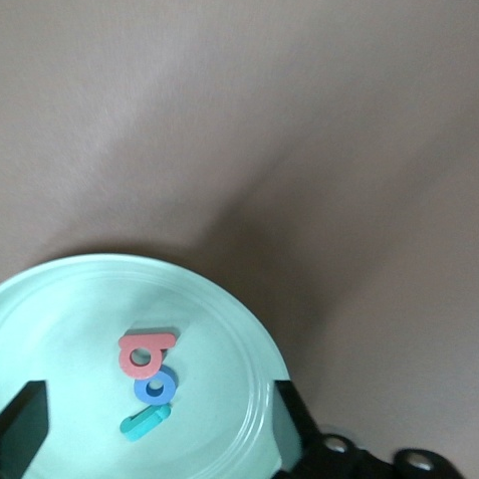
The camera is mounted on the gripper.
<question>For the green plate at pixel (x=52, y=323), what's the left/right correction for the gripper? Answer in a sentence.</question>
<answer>With respect to the gripper tips, the lateral displacement of the green plate is 66 millimetres to the left.</answer>
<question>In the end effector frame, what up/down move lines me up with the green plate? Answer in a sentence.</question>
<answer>In gripper coordinates, the vertical delta from the gripper's pointing axis to the green plate is 10 millimetres up.</answer>
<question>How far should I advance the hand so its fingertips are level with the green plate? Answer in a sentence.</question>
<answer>In the gripper's forward direction, the gap from the tips to the green plate measures 59 millimetres.</answer>
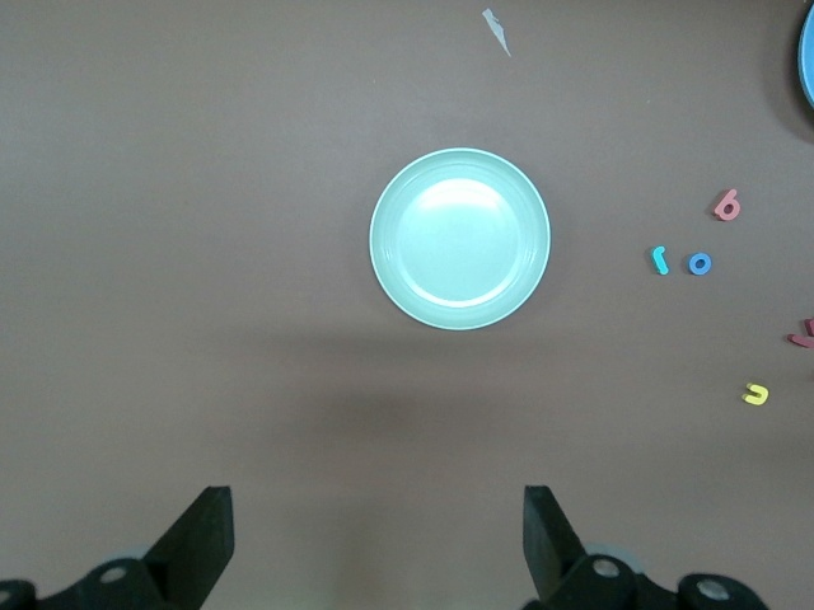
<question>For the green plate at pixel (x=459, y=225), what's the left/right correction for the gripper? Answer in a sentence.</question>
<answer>With respect to the gripper tips, the lateral displacement of the green plate is 64 millimetres to the right.</answer>
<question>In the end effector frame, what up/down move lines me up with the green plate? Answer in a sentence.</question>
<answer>In gripper coordinates, the vertical delta from the gripper's pointing axis to the green plate is 123 millimetres up.</answer>
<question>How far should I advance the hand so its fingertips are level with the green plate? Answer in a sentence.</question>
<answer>In the gripper's forward direction, the gap from the tips to the green plate measures 403 millimetres.</answer>
